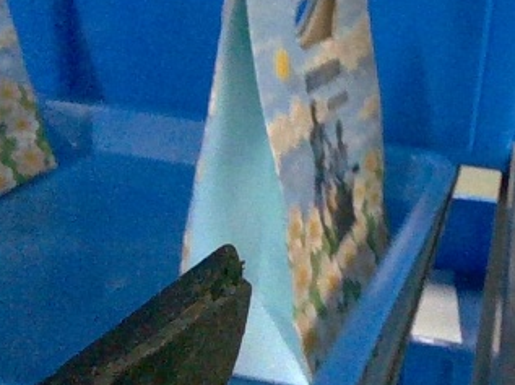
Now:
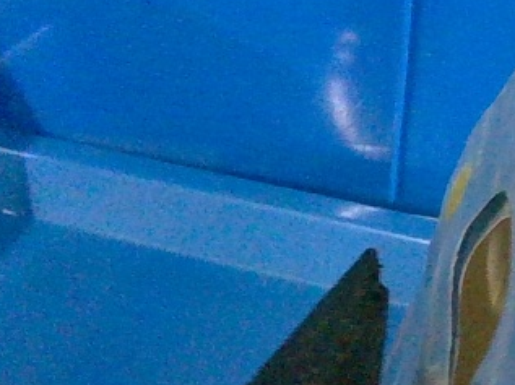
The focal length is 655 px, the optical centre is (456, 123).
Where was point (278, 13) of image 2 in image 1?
hidden
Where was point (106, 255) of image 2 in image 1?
[140, 167]
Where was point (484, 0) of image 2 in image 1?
out of view
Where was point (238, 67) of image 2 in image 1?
hidden
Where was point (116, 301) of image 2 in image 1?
[146, 185]
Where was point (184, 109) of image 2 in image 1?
[198, 75]
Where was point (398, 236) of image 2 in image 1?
hidden
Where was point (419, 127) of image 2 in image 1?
hidden
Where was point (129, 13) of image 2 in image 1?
[173, 13]
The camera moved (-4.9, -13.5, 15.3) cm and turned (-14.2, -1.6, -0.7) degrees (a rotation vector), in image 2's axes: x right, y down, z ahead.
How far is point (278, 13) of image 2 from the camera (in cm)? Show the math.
Match in image 1: hidden, so can't triangulate
Estimated depth ≈ 23.2 cm
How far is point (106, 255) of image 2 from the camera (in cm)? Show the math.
Match in image 1: (140, 167)
Lens distortion: small
Without the rotation = (140, 167) rotated by (14.2, 1.6, 0.7) degrees = (158, 0)
Parallax in y = 0 - 255 = -255 px
Pixels from centre = 0 - 123 = -123 px
Depth = (focal length × move down - pixels from centre × move ahead) / parallax = (655 × (-13.5) - (-123) × 15.3) / (-255) = (-8842.5 - (-1881.9)) / (-255) = -6960.6 / (-255) = 27.3 cm
